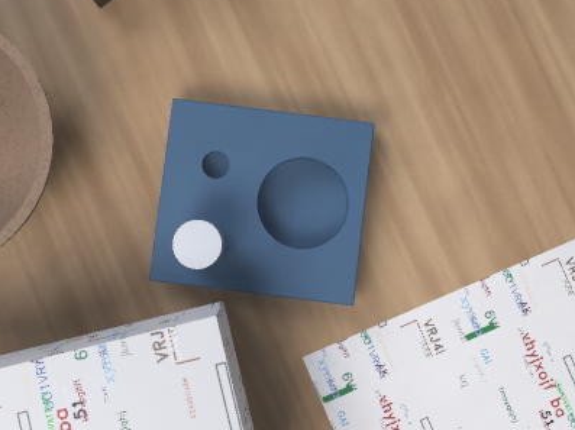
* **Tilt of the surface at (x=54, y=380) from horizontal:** 0 deg
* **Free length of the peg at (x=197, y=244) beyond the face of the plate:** 2.0 cm
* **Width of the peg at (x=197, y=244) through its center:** 1.5 cm
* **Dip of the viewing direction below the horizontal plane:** 88 deg
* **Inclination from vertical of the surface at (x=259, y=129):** 90 deg
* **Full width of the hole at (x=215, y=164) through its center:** 0.9 cm
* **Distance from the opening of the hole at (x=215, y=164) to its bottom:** 0.5 cm
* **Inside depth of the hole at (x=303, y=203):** 0.9 cm
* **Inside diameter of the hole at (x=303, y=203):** 3.1 cm
